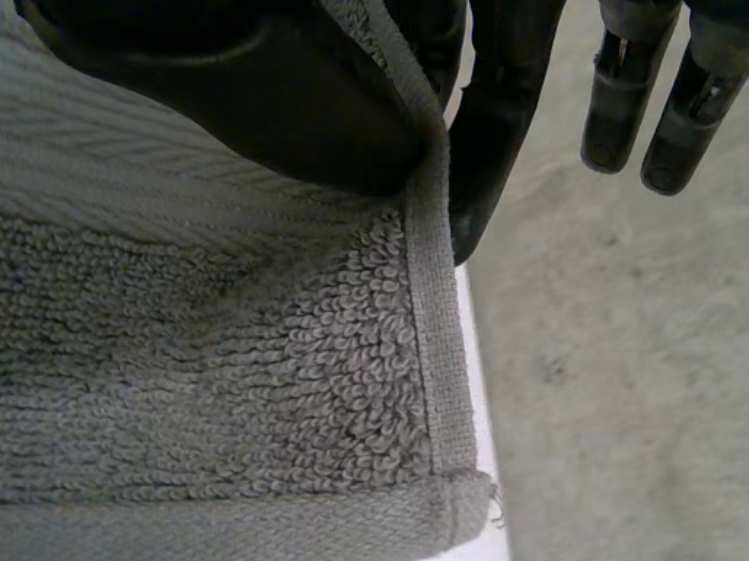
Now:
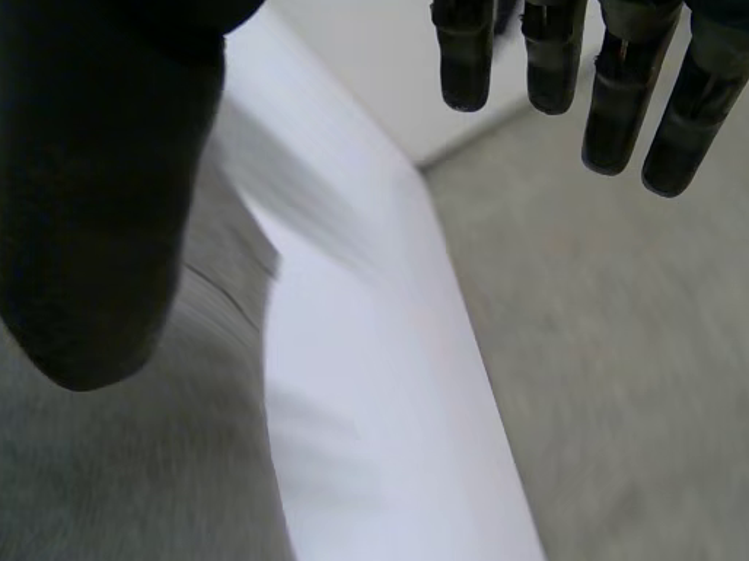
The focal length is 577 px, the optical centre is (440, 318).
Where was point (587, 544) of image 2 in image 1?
[504, 224]
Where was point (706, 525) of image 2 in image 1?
[622, 208]
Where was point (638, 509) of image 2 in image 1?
[560, 192]
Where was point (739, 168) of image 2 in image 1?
out of view
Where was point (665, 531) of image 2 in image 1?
[581, 213]
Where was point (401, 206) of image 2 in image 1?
out of view
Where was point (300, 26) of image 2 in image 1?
out of view
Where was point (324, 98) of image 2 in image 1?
out of view
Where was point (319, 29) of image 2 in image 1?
out of view
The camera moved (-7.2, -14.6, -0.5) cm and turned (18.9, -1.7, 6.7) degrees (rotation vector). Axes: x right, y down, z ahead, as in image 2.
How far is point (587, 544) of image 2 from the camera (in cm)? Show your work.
Match in image 1: (504, 224)
Lens distortion: small
Corrected for the turn = (504, 224) rotated by (-18.9, 1.7, -6.7) degrees = (521, 408)
Parallax in y = 408 - 544 = -136 px
Pixels from centre = 408 - 318 = 90 px
Depth = (focal length * move down - pixels from centre * move ahead) / parallax = (577 * (-14.6) - 90 * (-0.5)) / (-136) = (-8424.2 - (-45)) / (-136) = -8379.2 / (-136) = 61.6 cm
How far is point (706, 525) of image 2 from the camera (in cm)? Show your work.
Match in image 1: (622, 208)
Lens distortion: small
Corrected for the turn = (622, 208) rotated by (-18.9, 1.7, -6.7) degrees = (636, 378)
Parallax in y = 378 - 525 = -147 px
Pixels from centre = 378 - 318 = 60 px
Depth = (focal length * move down - pixels from centre * move ahead) / parallax = (577 * (-14.6) - 60 * (-0.5)) / (-147) = (-8424.2 - (-30)) / (-147) = -8394.2 / (-147) = 57.1 cm
